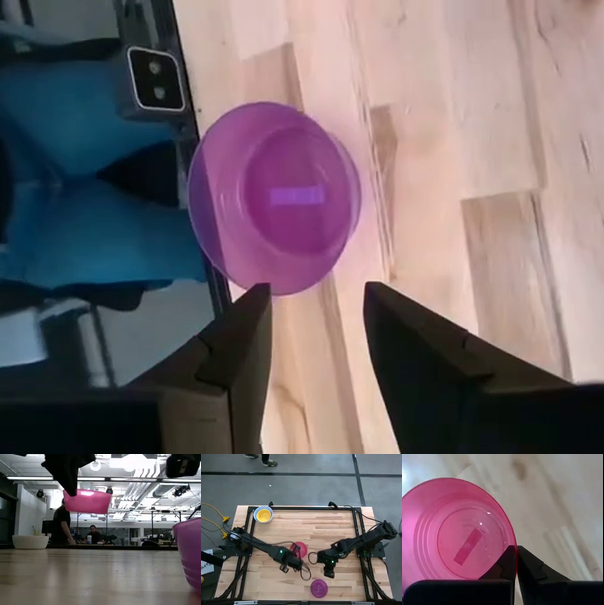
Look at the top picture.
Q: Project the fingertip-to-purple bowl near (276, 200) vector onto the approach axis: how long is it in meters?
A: around 0.192 m
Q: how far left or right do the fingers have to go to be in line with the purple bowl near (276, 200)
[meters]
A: left by 0.019 m
